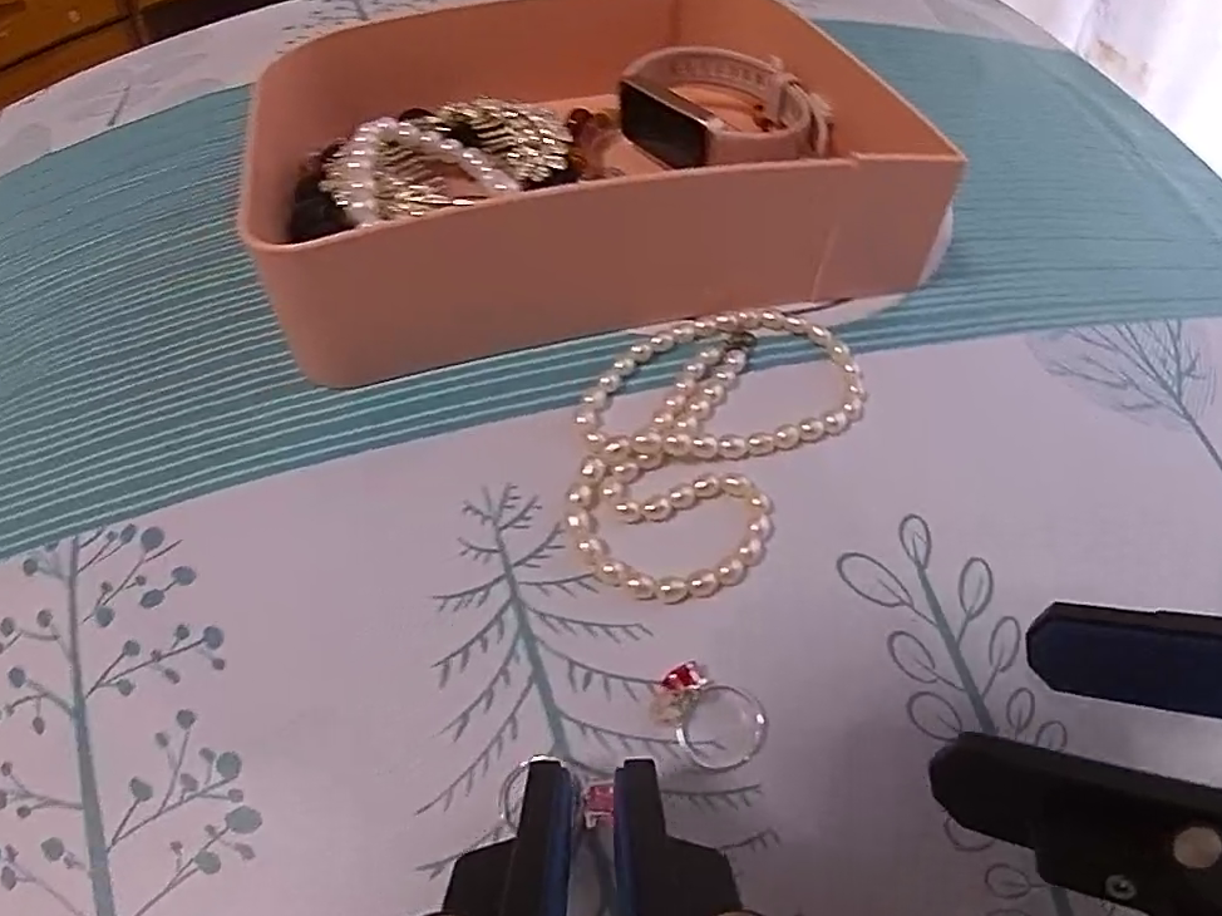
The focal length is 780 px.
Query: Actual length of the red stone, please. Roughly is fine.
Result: roughly 2 centimeters
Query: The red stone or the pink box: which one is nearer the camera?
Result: the red stone
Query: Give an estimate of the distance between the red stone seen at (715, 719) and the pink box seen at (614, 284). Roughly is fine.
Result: roughly 10 centimeters
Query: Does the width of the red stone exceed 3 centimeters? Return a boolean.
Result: false
